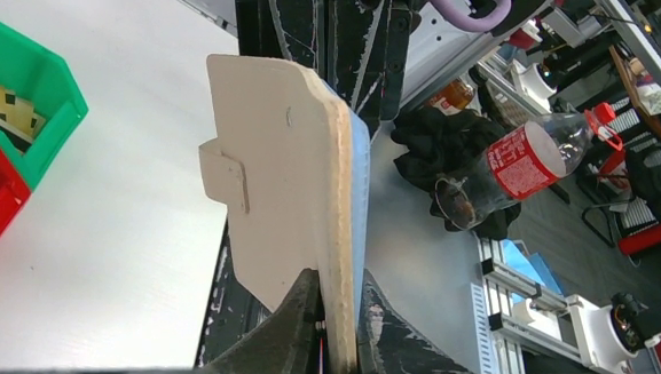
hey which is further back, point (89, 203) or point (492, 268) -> point (492, 268)
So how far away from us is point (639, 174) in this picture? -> around 3741 mm
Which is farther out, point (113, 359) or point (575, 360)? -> point (575, 360)
